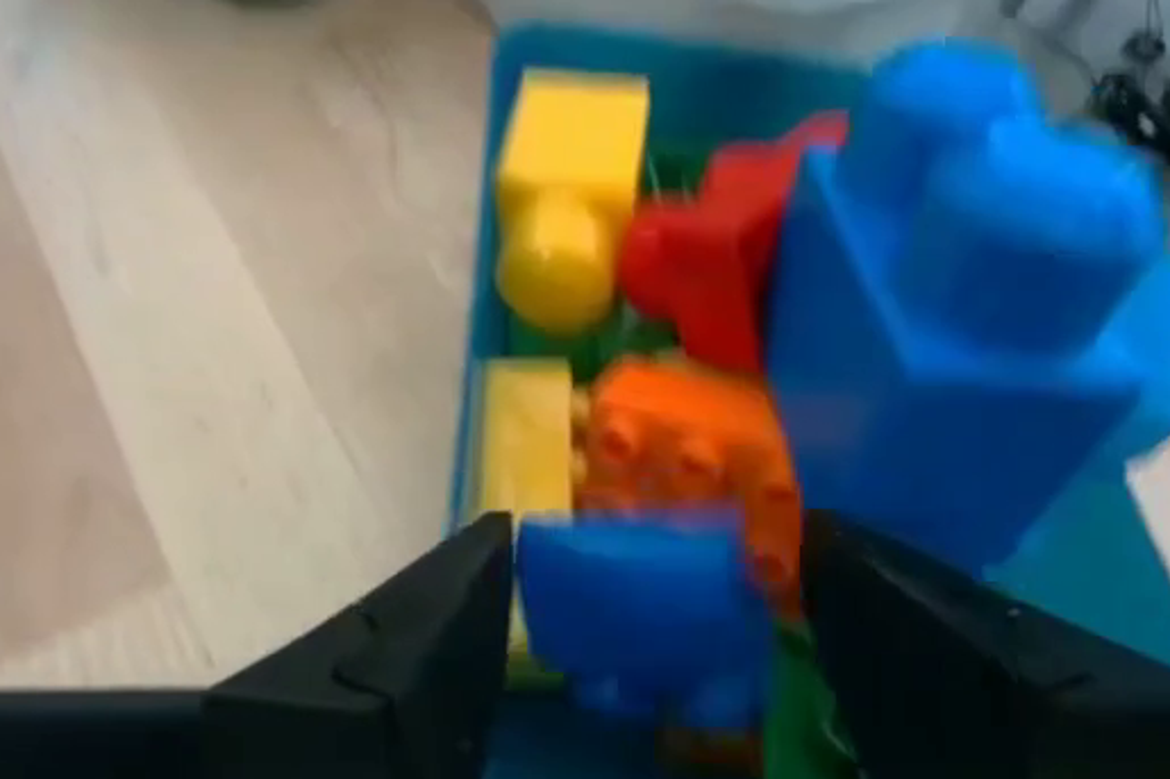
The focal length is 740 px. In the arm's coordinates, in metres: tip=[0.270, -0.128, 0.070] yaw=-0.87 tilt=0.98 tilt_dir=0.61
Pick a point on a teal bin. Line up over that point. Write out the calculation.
Teal bin: pixel (573, 764)
Where the gripper would land: (655, 538)
Gap right in the picture ≈ -0.005 m
Gap up in the picture ≈ -0.021 m
Picture right, in the arm's axes = (cos(yaw), sin(yaw)) = (cos(-0.87), sin(-0.87)) = (0.645, -0.764)
Picture up, in the arm's axes = (-sin(yaw), cos(yaw)) = (0.764, 0.645)
Move = gap right * picture right + gap up * picture up = -0.005 * (0.645, -0.764) + (-0.021) * (0.764, 0.645) = (-0.019, -0.010) m
Target = tip + move = (0.270, -0.128) + (-0.019, -0.010) = (0.251, -0.138) m
Length of the move = sqrt((-0.019)^2 + (-0.010)^2) = 0.021 m
Lined up before moving (within 0.02 m)? 0.021 >= 0.02, so no
